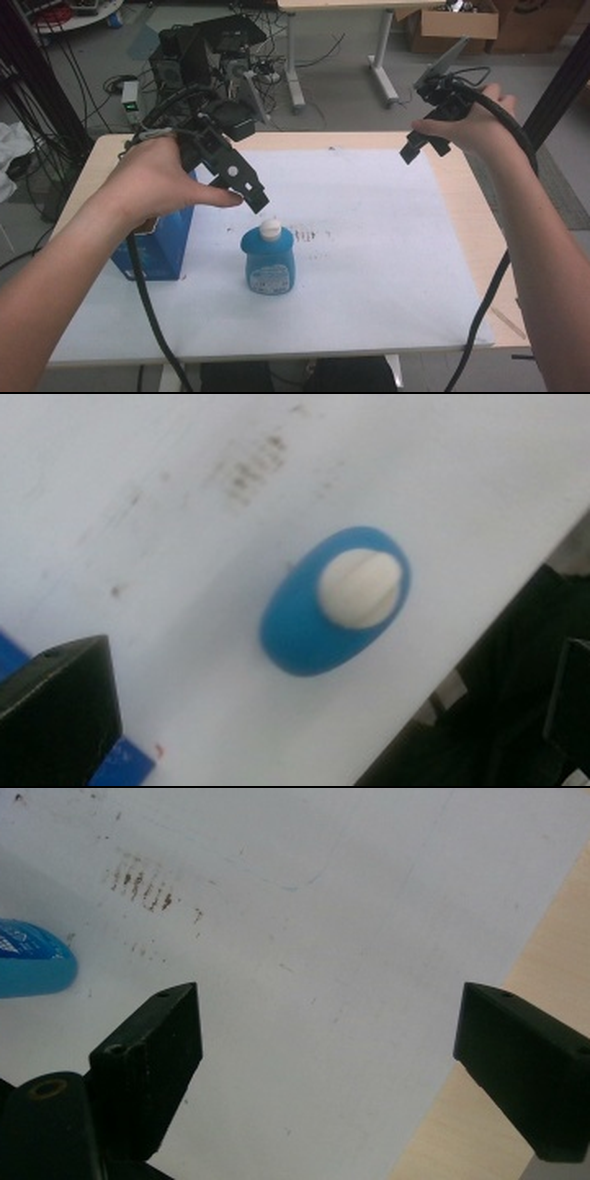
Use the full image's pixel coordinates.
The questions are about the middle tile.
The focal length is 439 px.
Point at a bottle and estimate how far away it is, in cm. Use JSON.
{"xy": [299, 630], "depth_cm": 20.3}
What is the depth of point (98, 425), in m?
0.35
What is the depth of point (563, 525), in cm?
38.0
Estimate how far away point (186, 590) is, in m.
0.36
